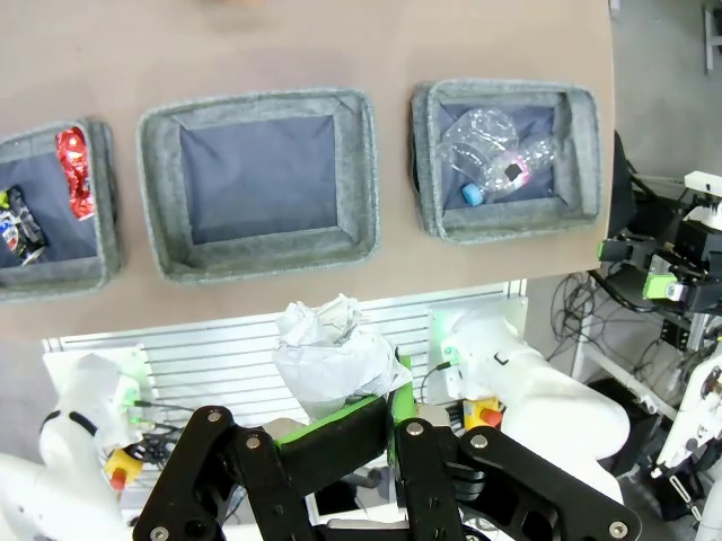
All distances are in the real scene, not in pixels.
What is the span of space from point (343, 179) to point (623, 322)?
2240mm

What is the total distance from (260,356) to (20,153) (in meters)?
0.57

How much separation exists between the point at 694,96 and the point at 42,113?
9.842ft

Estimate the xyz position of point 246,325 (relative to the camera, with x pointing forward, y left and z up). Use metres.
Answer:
(0.747, 0.225, -0.092)

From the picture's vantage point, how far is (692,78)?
173.3 centimetres

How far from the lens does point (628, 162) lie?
5.856 ft

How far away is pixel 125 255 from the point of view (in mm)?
522

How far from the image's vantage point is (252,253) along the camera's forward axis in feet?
1.83

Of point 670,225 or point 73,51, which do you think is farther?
point 670,225

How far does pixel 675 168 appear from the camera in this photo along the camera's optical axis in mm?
1879

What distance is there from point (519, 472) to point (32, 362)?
1.95 metres

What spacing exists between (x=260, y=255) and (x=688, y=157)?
261.5 cm

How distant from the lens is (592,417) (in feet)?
1.74

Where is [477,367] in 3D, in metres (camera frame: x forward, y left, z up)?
(0.763, -0.219, -0.178)

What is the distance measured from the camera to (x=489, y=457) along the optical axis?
0.312 feet

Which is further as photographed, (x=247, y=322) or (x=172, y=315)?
(x=247, y=322)

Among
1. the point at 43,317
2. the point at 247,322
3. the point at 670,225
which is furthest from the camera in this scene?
the point at 670,225

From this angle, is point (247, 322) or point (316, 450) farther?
point (247, 322)

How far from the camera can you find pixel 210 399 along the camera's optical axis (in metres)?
0.79

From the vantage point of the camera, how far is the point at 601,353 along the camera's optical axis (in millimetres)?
2118

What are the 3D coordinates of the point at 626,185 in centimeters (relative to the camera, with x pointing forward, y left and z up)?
(128.3, -97.3, 34.0)

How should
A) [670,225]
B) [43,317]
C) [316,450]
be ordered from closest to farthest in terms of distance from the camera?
[316,450] < [43,317] < [670,225]

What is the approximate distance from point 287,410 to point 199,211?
494mm
